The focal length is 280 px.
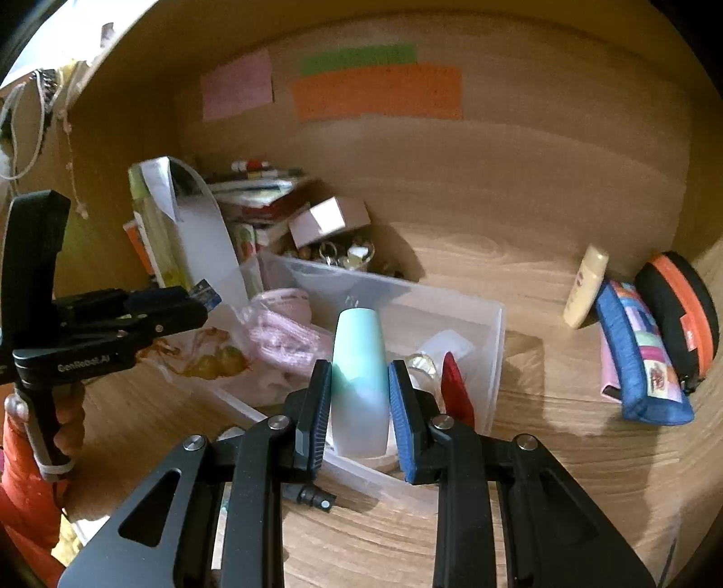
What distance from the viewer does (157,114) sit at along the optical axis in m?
0.310

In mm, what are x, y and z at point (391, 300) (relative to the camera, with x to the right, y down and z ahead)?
(31, 0, 256)

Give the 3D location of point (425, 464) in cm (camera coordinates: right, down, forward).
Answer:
(1.8, 4.3, 6.3)

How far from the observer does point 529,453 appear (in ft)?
0.189

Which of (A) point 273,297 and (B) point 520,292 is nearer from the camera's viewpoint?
(A) point 273,297

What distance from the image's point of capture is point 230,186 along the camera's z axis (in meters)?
0.312

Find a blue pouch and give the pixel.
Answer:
(641, 357)

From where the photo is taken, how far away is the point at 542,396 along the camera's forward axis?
208mm

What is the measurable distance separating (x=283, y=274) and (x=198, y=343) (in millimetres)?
146

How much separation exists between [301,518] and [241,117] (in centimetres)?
47.3

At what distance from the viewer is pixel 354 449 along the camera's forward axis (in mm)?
106

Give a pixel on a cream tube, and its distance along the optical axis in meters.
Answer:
[585, 284], 0.235 meters

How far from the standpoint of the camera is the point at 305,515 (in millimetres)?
152

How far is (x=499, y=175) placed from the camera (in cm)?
25.9

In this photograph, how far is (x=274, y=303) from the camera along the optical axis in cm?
25.0

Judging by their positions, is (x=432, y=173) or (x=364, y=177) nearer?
(x=432, y=173)

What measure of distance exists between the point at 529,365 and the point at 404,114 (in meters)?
0.300

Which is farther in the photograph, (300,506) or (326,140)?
(326,140)

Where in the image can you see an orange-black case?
(682, 311)

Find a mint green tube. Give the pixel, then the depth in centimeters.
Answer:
[359, 362], 11.7 centimeters

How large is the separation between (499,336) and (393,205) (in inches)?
8.48
